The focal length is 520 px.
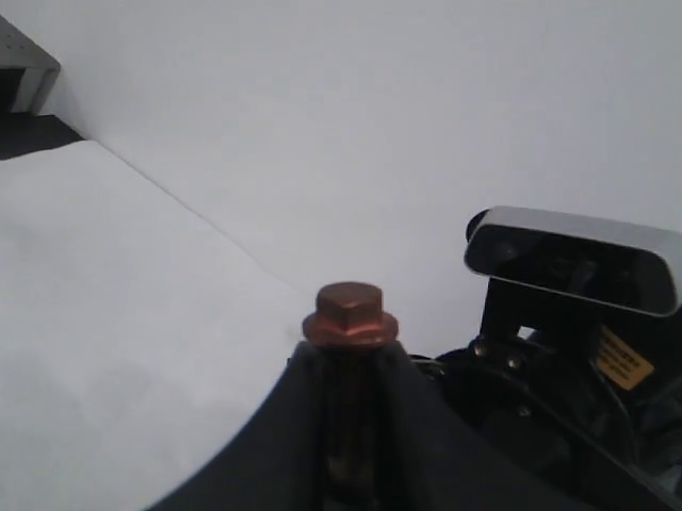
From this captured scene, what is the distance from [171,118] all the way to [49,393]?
1.288ft

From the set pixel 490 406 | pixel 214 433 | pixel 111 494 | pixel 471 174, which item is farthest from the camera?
pixel 471 174

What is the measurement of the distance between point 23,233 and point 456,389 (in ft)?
1.649

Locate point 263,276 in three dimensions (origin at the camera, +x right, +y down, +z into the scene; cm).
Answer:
(-11.0, 6.1, 73.9)

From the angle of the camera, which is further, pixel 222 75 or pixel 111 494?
pixel 222 75

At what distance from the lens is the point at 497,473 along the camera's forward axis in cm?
6.8

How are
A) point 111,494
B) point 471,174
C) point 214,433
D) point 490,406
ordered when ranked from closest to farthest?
point 490,406 → point 111,494 → point 214,433 → point 471,174

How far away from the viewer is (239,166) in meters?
0.698

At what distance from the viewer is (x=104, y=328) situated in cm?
50.9

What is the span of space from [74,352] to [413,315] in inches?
15.97

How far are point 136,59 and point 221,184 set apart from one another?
191mm

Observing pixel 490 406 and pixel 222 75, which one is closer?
pixel 490 406

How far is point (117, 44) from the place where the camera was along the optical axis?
2.251 ft

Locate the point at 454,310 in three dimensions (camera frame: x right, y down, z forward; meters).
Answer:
(0.146, 0.101, 0.683)

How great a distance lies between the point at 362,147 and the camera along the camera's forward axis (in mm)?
647

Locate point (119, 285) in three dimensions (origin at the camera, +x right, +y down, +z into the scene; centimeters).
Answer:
(-23.6, 5.7, 56.3)

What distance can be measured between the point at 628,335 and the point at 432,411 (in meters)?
0.158

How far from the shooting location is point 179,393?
503 millimetres

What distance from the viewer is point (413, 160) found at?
63.6 cm

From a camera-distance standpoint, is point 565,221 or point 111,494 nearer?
point 565,221

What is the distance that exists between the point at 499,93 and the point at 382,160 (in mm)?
153

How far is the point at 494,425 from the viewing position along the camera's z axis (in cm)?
19.0

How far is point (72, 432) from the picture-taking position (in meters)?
0.412
